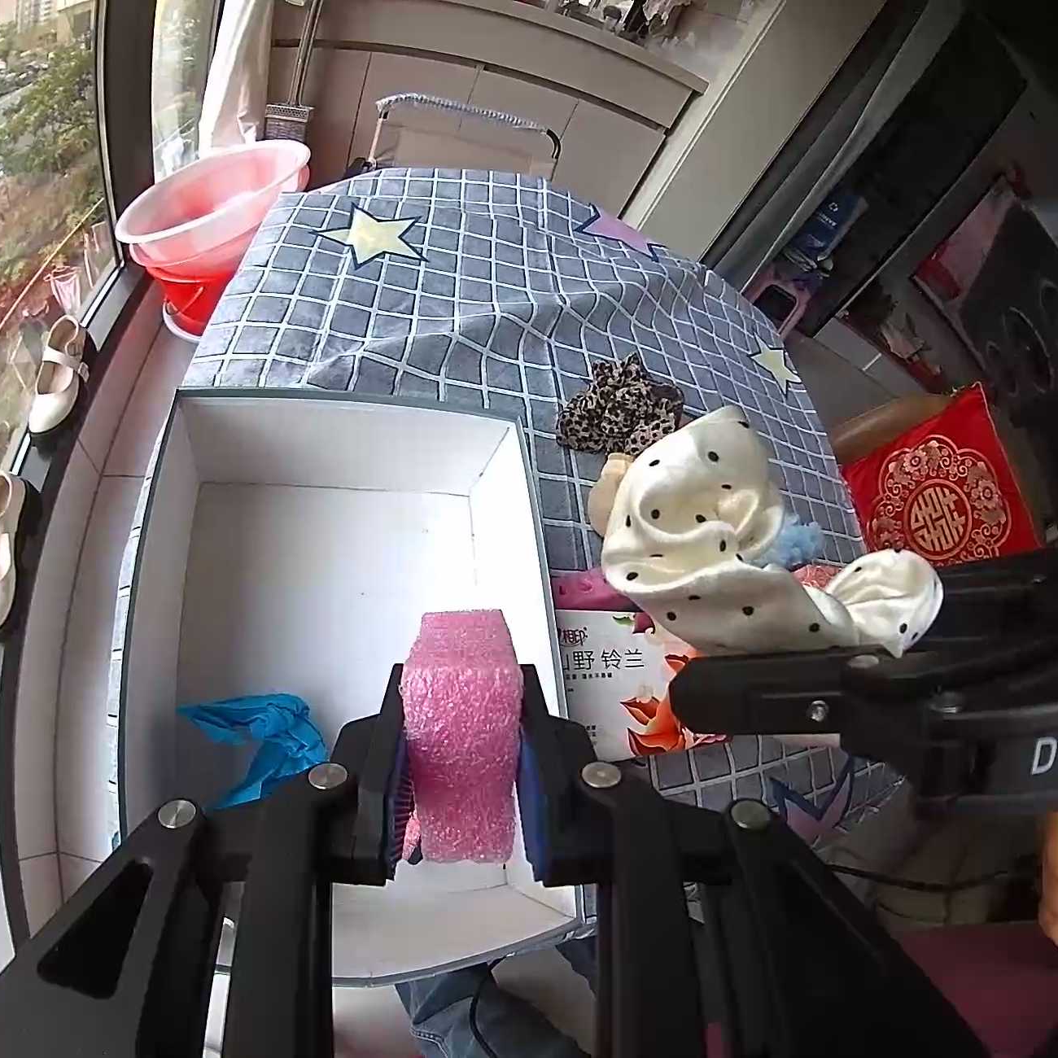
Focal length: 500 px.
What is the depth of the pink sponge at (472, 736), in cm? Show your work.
Physical span ~ 2.2 cm
Opposite edges: (406, 736), (518, 736)
Span in the image = 518 - 406 = 112 px
Depth = focal length * physical span / span in the image = 500 * 2.2 / 112 = 9.8 cm
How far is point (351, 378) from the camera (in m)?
0.37
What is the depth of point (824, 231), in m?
1.03
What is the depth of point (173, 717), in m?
0.25
